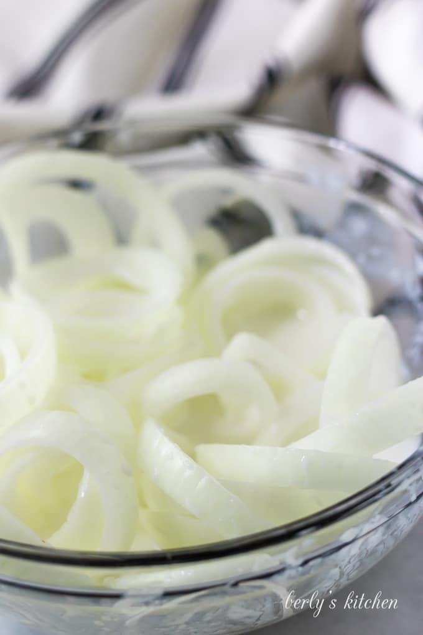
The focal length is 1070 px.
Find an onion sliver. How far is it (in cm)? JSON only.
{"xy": [290, 466], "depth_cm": 32.0}
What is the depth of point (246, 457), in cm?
33.2
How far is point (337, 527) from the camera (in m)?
0.296
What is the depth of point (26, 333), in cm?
38.6
